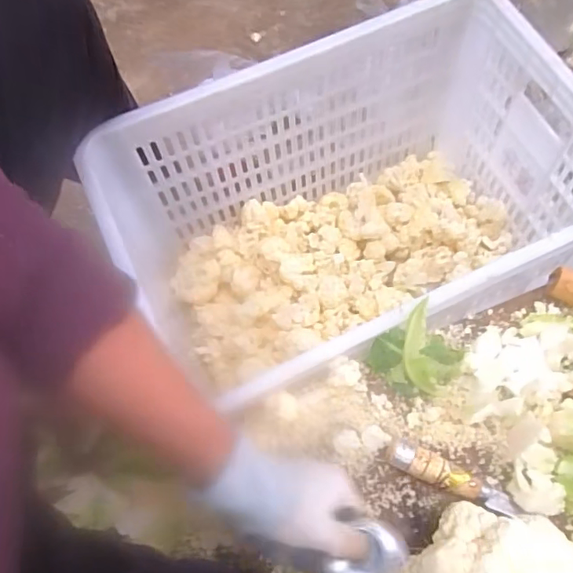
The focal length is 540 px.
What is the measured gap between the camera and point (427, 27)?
704 millimetres

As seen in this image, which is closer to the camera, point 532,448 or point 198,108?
point 532,448

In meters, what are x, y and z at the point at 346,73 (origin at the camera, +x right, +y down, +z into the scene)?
(0.077, -0.263, 0.705)

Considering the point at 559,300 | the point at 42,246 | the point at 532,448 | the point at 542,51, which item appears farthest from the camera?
the point at 542,51

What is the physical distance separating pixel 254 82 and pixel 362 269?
0.292 m

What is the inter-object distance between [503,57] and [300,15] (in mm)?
530

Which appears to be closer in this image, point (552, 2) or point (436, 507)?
point (436, 507)

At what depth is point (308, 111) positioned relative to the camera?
28.74 inches

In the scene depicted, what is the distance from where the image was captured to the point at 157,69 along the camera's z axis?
1.081 metres

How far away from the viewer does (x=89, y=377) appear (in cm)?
33.3

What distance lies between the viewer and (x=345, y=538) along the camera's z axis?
394 millimetres

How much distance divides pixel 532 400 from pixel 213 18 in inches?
36.83

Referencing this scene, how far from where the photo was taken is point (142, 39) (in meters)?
1.084

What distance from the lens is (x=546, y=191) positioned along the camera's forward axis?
70.6 cm

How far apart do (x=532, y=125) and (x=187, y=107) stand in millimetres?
425

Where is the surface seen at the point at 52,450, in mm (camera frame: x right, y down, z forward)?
(-319, 227, 739)

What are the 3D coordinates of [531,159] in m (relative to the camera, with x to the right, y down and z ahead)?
(0.322, -0.164, 0.706)

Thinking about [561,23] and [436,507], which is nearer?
[436,507]

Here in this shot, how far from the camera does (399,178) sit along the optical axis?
86.8cm

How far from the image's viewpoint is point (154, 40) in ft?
3.541

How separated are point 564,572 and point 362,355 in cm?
24.2

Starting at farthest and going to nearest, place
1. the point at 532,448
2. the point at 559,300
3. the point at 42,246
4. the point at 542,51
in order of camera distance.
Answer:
the point at 542,51, the point at 559,300, the point at 532,448, the point at 42,246

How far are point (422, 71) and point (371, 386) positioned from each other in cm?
48.7
